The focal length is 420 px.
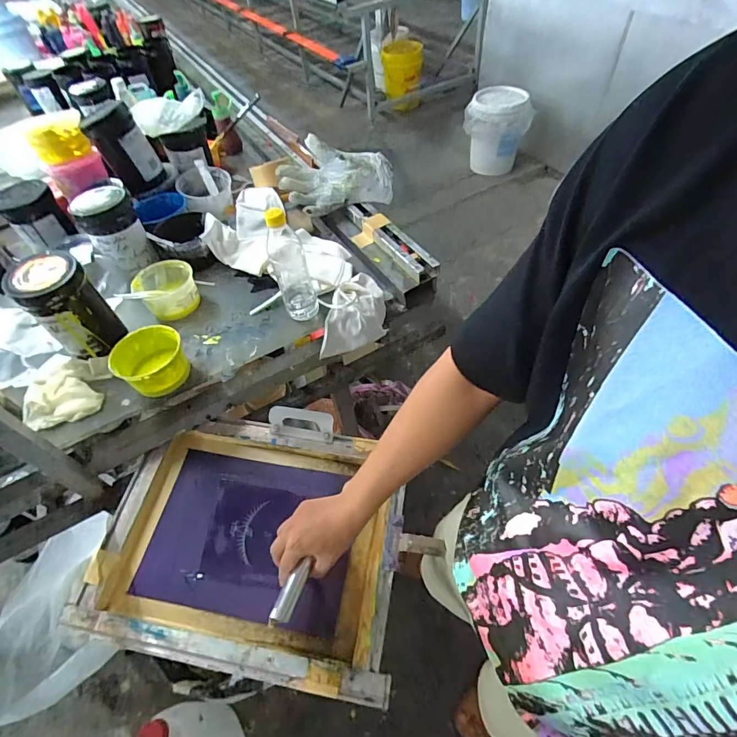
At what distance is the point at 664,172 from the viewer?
193mm

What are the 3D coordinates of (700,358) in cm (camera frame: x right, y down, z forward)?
(15.0, -0.5, 19.1)

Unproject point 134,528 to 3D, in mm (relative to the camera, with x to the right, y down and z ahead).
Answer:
(-396, 270, 716)

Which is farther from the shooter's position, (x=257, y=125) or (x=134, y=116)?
(x=257, y=125)

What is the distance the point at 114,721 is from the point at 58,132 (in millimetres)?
1540

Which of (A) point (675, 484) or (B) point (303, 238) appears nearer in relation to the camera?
(A) point (675, 484)

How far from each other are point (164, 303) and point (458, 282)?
1620mm

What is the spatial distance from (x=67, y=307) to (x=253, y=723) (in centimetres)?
116.7

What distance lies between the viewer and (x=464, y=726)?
105.9cm

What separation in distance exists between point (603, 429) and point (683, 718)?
0.162 m

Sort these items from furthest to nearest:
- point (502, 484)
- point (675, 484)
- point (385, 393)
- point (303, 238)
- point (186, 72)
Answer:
point (186, 72), point (385, 393), point (303, 238), point (502, 484), point (675, 484)

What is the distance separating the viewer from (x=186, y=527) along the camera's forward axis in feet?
2.385

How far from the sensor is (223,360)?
0.783 m

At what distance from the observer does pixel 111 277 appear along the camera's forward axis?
945 mm

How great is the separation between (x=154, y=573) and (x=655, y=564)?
0.721 meters

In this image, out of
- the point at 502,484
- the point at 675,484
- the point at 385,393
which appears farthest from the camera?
the point at 385,393

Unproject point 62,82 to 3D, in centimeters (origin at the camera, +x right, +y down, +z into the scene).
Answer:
(-120.7, -112.8, 166.9)

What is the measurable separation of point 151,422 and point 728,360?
2.648 ft

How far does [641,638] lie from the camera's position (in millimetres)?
242

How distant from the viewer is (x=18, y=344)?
845 millimetres

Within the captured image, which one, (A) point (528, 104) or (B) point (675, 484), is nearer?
(B) point (675, 484)

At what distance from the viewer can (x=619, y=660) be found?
255 millimetres

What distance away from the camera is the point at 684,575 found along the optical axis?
0.750 ft
